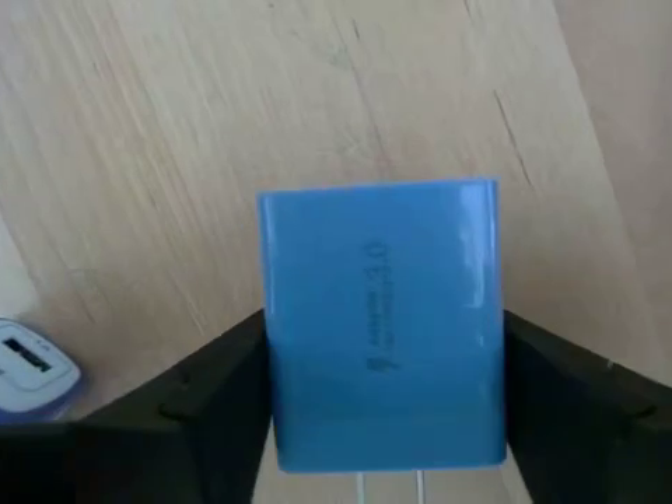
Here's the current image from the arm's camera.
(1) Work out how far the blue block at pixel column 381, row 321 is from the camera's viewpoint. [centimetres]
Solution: Around 8.2 cm
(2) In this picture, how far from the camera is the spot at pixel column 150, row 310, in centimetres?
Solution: Around 10.9 cm
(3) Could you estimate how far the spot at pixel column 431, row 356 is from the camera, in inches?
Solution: Around 3.2 in
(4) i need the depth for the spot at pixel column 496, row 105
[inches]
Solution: Around 3.9 in
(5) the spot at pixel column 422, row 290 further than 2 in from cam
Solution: Yes
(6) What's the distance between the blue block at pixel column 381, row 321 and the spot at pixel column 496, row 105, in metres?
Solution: Around 0.054 m
